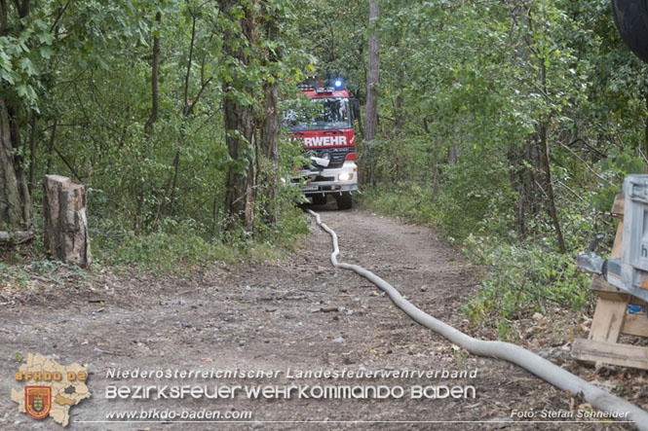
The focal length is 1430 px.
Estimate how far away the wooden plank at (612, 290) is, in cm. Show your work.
Endpoints: (593, 276), (629, 299)
Real span ≈ 25.8 cm
Apparent span = √((629 − 593)² + (299 − 276)²) = 43 px
Depth = focal length × real span / apparent span = 1430 × 25.8 / 43 = 858.0 cm
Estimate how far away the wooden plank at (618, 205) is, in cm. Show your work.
Endpoints: (621, 193), (619, 219)
Real span ≈ 15.5 cm
Apparent span = √((621 − 619)² + (219 − 193)²) = 26 px
Depth = focal length × real span / apparent span = 1430 × 15.5 / 26 = 852.5 cm
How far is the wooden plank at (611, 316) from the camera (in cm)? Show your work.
Endpoints: (613, 299), (602, 342)
Real span ≈ 26.6 cm
Apparent span = √((613 − 602)² + (342 − 299)²) = 44 px
Depth = focal length × real span / apparent span = 1430 × 26.6 / 44 = 864.5 cm
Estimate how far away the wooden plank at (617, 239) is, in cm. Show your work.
Endpoints: (622, 221), (613, 258)
Real span ≈ 22.3 cm
Apparent span = √((622 − 613)² + (258 − 221)²) = 38 px
Depth = focal length × real span / apparent span = 1430 × 22.3 / 38 = 839.2 cm
